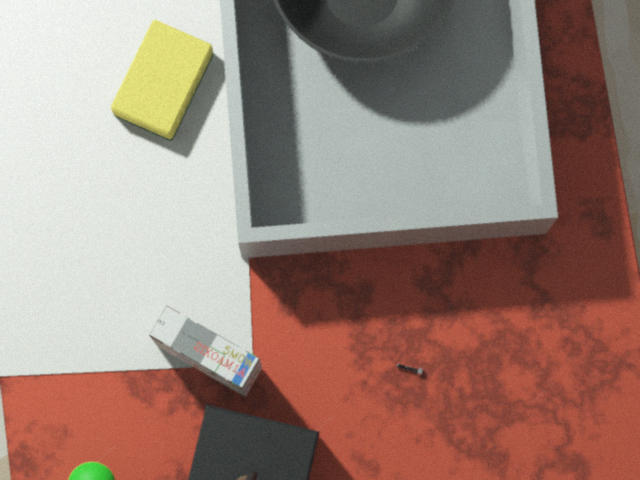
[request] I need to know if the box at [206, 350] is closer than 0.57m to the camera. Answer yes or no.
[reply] no
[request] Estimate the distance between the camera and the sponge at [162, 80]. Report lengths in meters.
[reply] approx. 1.49m
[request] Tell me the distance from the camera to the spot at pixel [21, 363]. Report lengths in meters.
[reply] approx. 1.48m
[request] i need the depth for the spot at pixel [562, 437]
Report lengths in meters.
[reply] approx. 1.47m
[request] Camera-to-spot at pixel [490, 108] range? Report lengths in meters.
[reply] approx. 1.51m
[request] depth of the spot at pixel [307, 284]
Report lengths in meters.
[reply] approx. 1.49m
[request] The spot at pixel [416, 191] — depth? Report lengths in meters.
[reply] approx. 1.50m
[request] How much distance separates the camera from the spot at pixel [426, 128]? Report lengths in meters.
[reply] approx. 1.51m
